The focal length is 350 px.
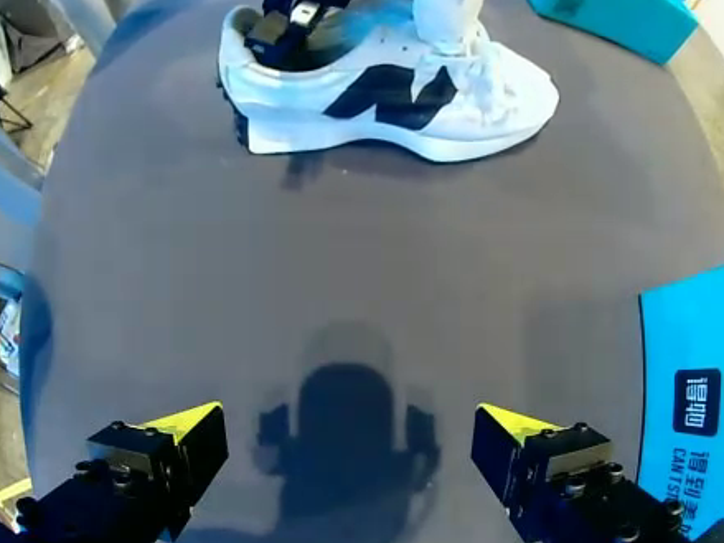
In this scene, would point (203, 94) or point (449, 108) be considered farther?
point (203, 94)

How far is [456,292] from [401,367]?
0.069 metres

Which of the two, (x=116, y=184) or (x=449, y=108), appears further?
(x=116, y=184)

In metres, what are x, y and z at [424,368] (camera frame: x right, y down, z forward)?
(0.046, 0.071, 0.244)

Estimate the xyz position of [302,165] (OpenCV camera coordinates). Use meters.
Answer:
(-0.049, -0.089, 0.279)

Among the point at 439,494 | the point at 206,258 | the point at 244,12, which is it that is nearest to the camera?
the point at 244,12

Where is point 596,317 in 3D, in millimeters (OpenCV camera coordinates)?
(208, 39, 256)

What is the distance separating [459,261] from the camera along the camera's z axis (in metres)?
0.263

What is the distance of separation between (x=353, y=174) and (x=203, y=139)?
14.8cm

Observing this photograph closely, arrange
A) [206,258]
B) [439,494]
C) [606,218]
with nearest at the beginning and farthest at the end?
[439,494]
[206,258]
[606,218]

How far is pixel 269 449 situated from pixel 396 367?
0.371ft

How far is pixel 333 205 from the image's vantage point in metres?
0.271

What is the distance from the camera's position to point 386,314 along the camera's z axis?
0.828 feet

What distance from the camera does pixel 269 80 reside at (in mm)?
206

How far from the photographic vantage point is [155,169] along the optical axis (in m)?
0.277

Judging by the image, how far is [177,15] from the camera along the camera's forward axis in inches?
13.37

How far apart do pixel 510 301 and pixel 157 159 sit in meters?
0.340

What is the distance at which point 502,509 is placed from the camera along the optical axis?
216 mm

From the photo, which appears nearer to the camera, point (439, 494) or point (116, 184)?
point (439, 494)

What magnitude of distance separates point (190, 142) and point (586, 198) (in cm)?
38.3

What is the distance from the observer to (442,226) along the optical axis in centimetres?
27.0

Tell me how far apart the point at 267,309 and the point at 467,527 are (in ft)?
0.779

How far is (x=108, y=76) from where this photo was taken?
31.2cm
